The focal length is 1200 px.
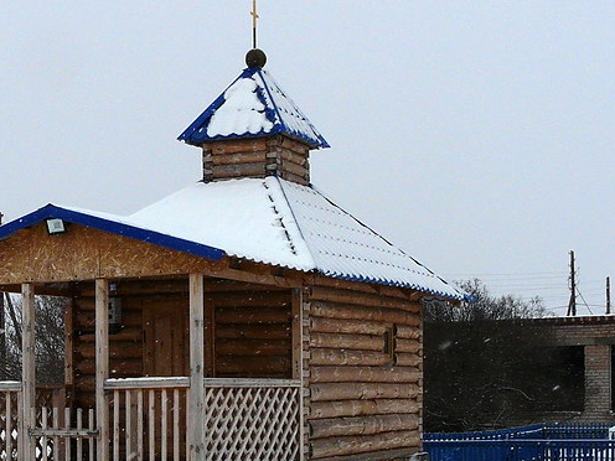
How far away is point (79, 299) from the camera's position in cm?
1576

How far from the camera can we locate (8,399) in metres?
13.3

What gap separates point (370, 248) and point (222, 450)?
17.1ft

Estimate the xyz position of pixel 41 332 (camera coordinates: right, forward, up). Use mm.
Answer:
(-7287, 32379, -2790)

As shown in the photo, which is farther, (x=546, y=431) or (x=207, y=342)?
(x=546, y=431)

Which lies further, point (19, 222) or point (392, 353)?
point (392, 353)

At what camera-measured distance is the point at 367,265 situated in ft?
53.0

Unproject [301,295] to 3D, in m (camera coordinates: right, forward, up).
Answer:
(-0.07, 14.47, -0.78)

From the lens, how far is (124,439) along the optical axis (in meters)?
15.3

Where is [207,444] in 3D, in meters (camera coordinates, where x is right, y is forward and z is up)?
(-1.05, 12.54, -2.26)

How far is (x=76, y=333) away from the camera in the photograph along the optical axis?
1582cm

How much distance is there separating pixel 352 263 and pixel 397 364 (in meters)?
2.64

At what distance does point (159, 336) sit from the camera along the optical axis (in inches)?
602

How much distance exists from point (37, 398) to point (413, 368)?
19.1 ft

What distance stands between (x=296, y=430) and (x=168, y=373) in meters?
1.88

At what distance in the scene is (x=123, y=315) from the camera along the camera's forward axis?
15553mm

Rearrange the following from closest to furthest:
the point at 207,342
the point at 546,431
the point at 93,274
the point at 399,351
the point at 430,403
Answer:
the point at 93,274
the point at 207,342
the point at 399,351
the point at 546,431
the point at 430,403

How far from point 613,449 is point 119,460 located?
12.1 meters

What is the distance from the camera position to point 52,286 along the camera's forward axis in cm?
1542

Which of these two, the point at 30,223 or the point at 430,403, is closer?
the point at 30,223

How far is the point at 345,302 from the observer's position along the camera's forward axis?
621 inches

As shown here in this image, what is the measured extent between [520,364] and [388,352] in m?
21.6

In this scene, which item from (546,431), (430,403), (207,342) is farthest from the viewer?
(430,403)
